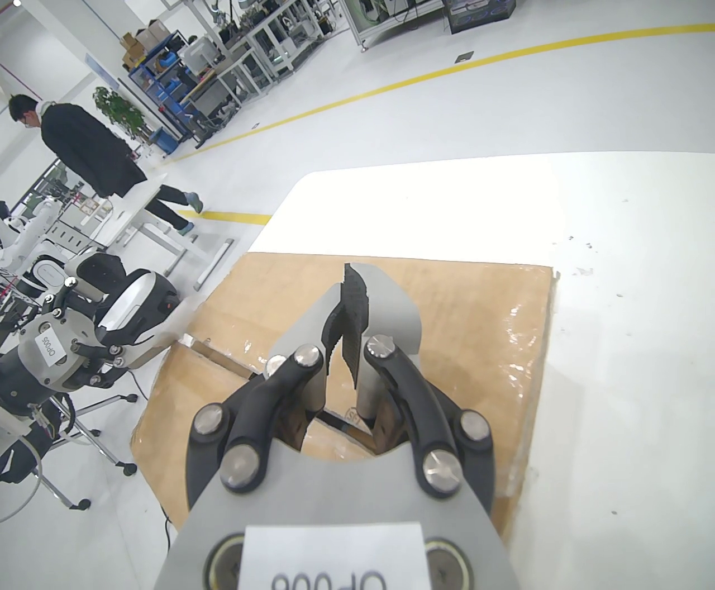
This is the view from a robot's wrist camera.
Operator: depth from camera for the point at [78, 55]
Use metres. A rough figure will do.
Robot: Approximately 4.1 meters.
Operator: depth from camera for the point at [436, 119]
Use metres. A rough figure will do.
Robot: Approximately 1.6 meters.
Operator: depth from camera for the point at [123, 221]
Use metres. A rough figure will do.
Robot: Approximately 1.6 meters.
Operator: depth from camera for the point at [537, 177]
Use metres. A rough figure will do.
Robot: Approximately 0.4 meters.
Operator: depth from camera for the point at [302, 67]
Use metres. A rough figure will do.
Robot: Approximately 3.9 meters.
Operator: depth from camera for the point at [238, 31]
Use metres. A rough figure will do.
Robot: Approximately 4.1 meters.
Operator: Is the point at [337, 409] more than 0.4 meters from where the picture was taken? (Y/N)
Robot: N.
